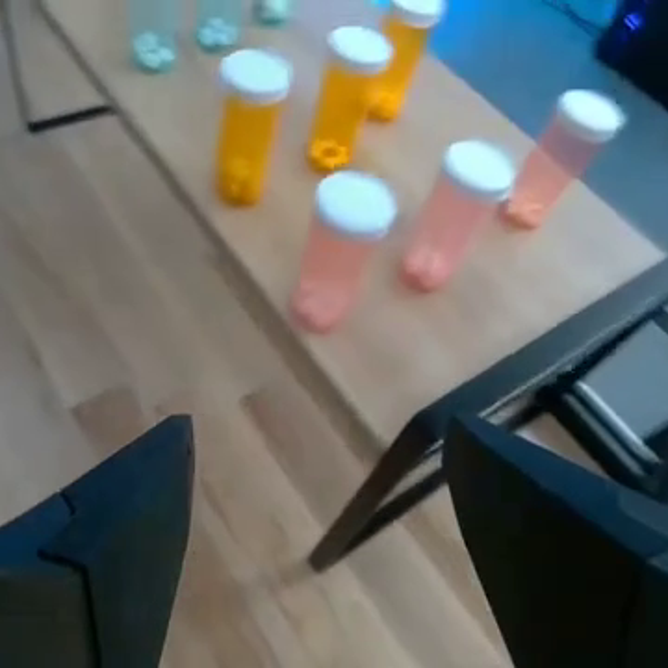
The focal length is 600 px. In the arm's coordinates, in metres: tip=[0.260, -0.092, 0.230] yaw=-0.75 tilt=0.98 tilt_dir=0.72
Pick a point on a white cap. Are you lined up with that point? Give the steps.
White cap: at (360, 47)
Spot straight below the gripper: (227, 640)
Error right in the image: about 0.031 m
Error up in the image: about 0.191 m
Image right, in the arm's axes = (cos(yaw), sin(yaw)) = (cos(-0.75), sin(-0.75)) = (0.732, -0.682)
Image up, in the arm's axes = (-sin(yaw), cos(yaw)) = (0.682, 0.732)
Move = error right * image right + error up * image up = 0.031 * (0.732, -0.682) + 0.191 * (0.682, 0.732) = (0.153, 0.119) m
New position = tip + move = (0.260, -0.092) + (0.153, 0.119) = (0.413, 0.027) m
Length of the move = sqrt(0.153^2 + 0.119^2) = 0.194 m
Lined up (within 0.02 m)? 0.194 >= 0.02, so no
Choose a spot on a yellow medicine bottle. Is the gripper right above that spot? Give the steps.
Yellow medicine bottle: at (253, 71)
Spot straight below the gripper: (227, 640)
Error right in the image: about -0.013 m (measured parallel to the ground, though from here the point appears right of the landing spot)
Error up in the image: about 0.163 m
Image right, in the arm's axes = (cos(yaw), sin(yaw)) = (cos(-0.75), sin(-0.75)) = (0.732, -0.682)
Image up, in the arm's axes = (-sin(yaw), cos(yaw)) = (0.682, 0.732)
Move = error right * image right + error up * image up = -0.013 * (0.732, -0.682) + 0.163 * (0.682, 0.732) = (0.102, 0.128) m
New position = tip + move = (0.260, -0.092) + (0.102, 0.128) = (0.362, 0.036) m
Length of the move = sqrt(0.102^2 + 0.128^2) = 0.164 m
Lined up (within 0.02 m)? 0.164 >= 0.02, so no
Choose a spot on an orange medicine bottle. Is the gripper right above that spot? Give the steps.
Orange medicine bottle: at (587, 121)
Spot straight below the gripper: (227, 640)
Error right in the image: about 0.125 m
Error up in the image: about 0.164 m
Image right, in the arm's axes = (cos(yaw), sin(yaw)) = (cos(-0.75), sin(-0.75)) = (0.732, -0.682)
Image up, in the arm's axes = (-sin(yaw), cos(yaw)) = (0.682, 0.732)
Move = error right * image right + error up * image up = 0.125 * (0.732, -0.682) + 0.164 * (0.682, 0.732) = (0.203, 0.035) m
New position = tip + move = (0.260, -0.092) + (0.203, 0.035) = (0.463, -0.057) m
Length of the move = sqrt(0.203^2 + 0.035^2) = 0.206 m
Lined up (within 0.02 m)? 0.206 >= 0.02, so no
